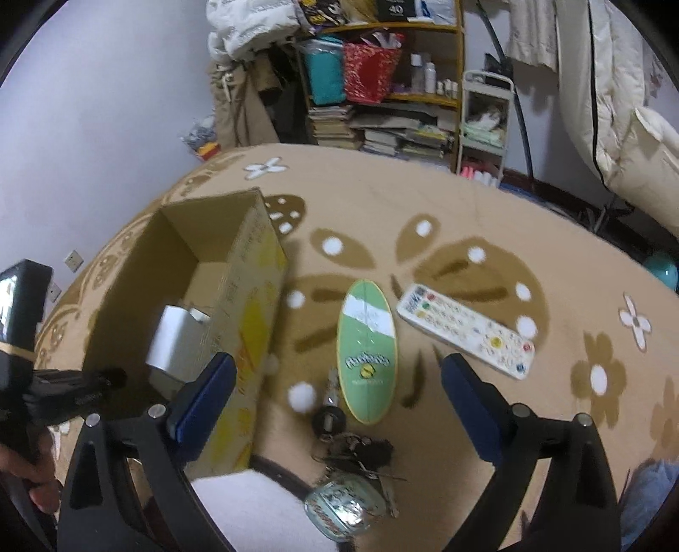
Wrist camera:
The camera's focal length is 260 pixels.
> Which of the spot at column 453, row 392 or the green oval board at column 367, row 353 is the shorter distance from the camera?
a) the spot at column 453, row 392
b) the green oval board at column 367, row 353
a) the spot at column 453, row 392
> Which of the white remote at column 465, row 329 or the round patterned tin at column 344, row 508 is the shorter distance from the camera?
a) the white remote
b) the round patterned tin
b) the round patterned tin
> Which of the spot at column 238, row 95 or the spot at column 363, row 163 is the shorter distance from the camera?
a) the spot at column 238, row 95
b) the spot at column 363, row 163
b) the spot at column 363, row 163
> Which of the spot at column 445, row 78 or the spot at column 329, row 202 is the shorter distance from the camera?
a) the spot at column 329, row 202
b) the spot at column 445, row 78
a) the spot at column 329, row 202
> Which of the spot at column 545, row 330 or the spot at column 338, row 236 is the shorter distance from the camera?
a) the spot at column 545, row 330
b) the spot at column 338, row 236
a) the spot at column 545, row 330
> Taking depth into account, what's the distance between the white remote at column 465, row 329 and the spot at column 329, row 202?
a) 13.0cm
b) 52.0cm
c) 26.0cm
c) 26.0cm
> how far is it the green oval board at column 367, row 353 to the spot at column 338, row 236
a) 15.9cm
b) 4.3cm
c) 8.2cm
a) 15.9cm
